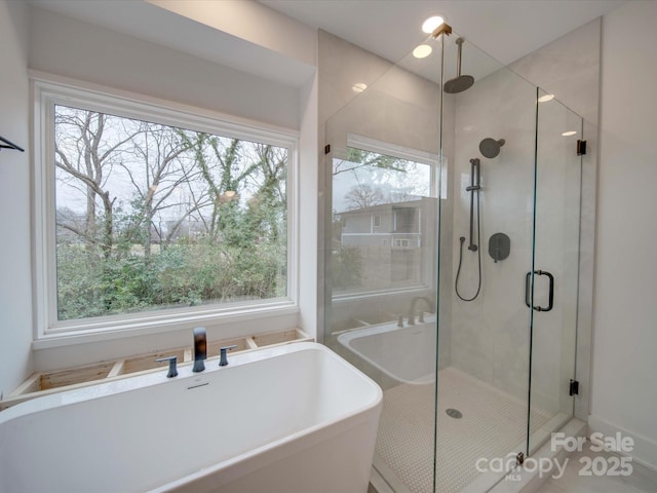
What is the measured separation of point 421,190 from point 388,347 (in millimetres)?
1232

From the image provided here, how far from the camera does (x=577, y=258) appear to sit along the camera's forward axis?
1895mm

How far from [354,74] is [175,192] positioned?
1.67 m

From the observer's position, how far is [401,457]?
158 centimetres

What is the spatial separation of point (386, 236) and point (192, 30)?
1.85 metres

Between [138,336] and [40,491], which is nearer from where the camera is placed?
[40,491]

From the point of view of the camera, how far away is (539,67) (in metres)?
2.06

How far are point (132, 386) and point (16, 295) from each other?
75 cm

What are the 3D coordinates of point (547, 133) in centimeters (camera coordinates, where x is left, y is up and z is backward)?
(-165, 85, -193)

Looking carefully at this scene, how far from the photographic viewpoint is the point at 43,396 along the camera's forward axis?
48.7 inches

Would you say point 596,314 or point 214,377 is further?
point 596,314

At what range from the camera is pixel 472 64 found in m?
1.79

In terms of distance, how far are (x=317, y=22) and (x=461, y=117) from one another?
1.27 m

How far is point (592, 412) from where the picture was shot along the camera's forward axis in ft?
6.04

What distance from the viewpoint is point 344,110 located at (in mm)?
1975

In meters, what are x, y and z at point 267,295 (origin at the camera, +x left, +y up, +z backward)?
(0.52, -0.42, -2.20)

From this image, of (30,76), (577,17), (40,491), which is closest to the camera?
(40,491)

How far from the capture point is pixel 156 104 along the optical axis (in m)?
1.68

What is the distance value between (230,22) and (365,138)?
1125 mm

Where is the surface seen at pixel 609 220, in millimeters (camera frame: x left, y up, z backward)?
(-1904, 177, -1737)

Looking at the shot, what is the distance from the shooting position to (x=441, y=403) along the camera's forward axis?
1.94m

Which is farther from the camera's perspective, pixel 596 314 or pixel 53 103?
pixel 596 314

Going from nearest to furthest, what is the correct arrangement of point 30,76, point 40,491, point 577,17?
1. point 40,491
2. point 30,76
3. point 577,17
